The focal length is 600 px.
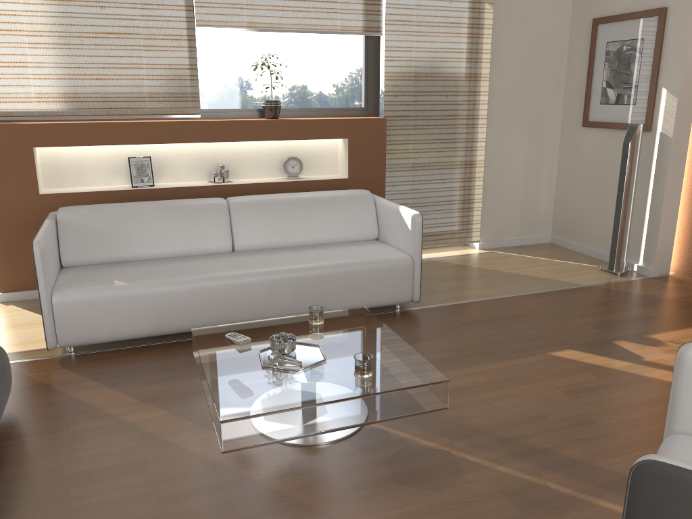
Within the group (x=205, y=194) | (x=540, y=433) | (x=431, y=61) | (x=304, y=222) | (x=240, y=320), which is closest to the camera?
(x=540, y=433)

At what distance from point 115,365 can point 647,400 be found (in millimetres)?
2658

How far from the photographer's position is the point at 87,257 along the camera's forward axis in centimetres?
368

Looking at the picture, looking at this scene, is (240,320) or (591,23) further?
(591,23)

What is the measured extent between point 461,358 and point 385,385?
3.45ft

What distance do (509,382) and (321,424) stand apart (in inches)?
47.0

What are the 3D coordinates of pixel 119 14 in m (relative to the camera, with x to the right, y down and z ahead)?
(-1.53, -1.65, 4.05)

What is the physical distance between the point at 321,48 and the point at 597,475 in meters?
3.78

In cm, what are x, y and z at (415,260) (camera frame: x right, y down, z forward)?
(45, 1, 385)

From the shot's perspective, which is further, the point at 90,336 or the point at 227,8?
the point at 227,8

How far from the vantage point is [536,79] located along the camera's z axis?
5310 millimetres

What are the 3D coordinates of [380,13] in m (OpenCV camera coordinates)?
(0.27, -1.91, 4.66)

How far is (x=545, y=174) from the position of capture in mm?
5597

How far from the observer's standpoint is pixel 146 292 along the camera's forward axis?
330cm

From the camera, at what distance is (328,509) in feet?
6.81

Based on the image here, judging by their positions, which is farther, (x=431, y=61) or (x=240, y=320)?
(x=431, y=61)

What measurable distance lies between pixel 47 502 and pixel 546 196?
4834 millimetres

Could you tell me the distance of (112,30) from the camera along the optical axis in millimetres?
4059

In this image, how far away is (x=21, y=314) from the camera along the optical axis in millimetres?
3918

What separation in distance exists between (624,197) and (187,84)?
3386mm

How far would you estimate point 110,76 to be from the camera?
13.5 feet

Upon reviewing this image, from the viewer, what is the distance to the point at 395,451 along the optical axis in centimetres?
241

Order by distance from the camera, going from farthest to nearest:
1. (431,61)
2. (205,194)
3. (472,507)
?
(431,61) → (205,194) → (472,507)
